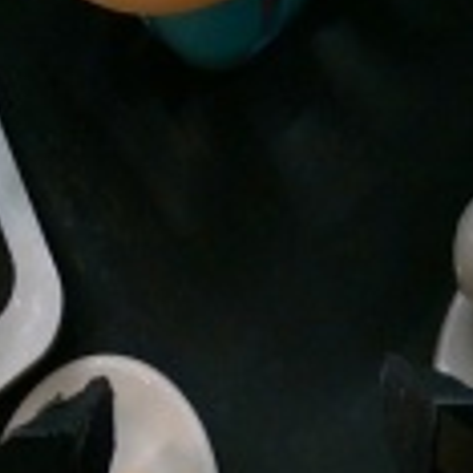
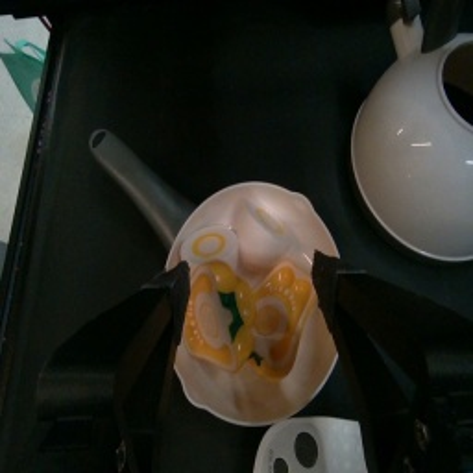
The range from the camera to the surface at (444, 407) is 7 centimetres.
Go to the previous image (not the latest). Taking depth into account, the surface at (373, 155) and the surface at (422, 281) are 5 centimetres apart.
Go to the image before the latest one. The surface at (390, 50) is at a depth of 29 centimetres.
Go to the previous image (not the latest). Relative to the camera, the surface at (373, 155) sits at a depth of 28 centimetres.
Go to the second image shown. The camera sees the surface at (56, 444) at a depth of 7 centimetres.
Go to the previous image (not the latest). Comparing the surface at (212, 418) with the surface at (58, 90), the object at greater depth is the surface at (58, 90).
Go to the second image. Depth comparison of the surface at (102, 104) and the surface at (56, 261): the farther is the surface at (102, 104).
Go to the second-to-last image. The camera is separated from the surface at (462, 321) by 25 centimetres.
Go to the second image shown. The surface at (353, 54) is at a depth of 30 centimetres.
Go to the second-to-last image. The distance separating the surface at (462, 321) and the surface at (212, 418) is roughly 10 centimetres.
